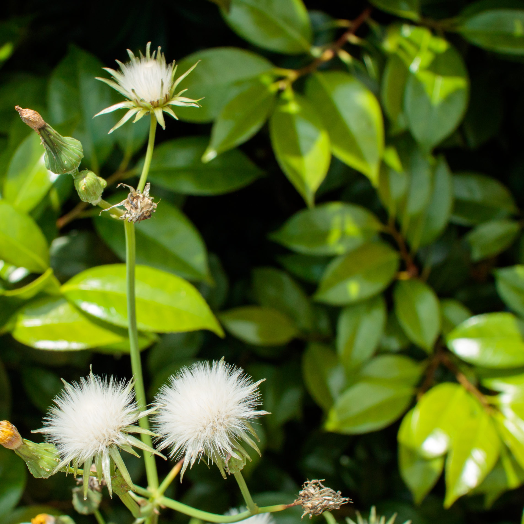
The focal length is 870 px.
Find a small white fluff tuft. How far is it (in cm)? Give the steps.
Location: (207, 411)
Edge pixels: (158, 446), (252, 382)
Size in pixels = √((252 - 158)² + (446 - 382)²) = 114 px
True size ≈ 3.0 cm
Depth = focal length · true size / size in pixels = 870 · 3.0 / 114 = 22.9 cm
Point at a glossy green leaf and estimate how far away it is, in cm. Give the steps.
Location: (150, 300)
Edge pixels: (63, 284), (218, 322)
Size in pixels = √((218 - 63)² + (322 - 284)²) = 160 px
True size ≈ 5.4 cm
Depth = focal length · true size / size in pixels = 870 · 5.4 / 160 = 29.4 cm
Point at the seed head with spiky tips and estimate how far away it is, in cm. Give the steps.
Location: (147, 87)
Edge pixels: (99, 80), (200, 99)
Size in pixels = √((200 - 99)² + (99 - 80)²) = 103 px
True size ≈ 2.7 cm
Depth = focal length · true size / size in pixels = 870 · 2.7 / 103 = 22.8 cm
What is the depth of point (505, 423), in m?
0.339
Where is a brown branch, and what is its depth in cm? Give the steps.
Location: (330, 49)
Edge pixels: (289, 82), (372, 9)
Size in pixels = √((372 - 289)² + (82 - 9)²) = 111 px
True size ≈ 4.5 cm
Depth = focal length · true size / size in pixels = 870 · 4.5 / 111 = 35.3 cm
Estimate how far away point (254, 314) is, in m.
0.370
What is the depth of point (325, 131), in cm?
32.3
